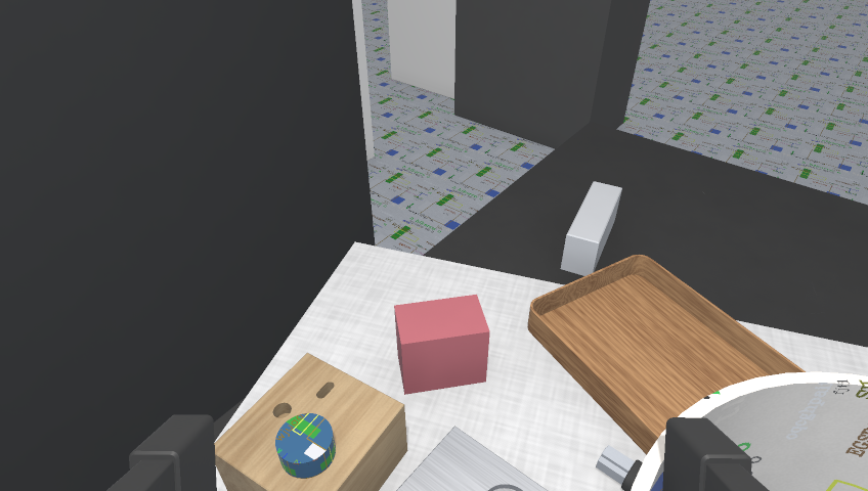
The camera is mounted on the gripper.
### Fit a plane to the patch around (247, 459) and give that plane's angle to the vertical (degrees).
90

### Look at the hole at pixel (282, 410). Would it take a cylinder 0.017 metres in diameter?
no

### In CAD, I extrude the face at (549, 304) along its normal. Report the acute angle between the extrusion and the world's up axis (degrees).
90

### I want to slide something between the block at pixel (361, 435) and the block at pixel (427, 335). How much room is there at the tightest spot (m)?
0.029

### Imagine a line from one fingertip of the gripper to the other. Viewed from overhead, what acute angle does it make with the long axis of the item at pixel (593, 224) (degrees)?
64

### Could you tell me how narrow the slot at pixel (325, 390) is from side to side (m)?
0.005

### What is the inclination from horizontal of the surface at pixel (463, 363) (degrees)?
90

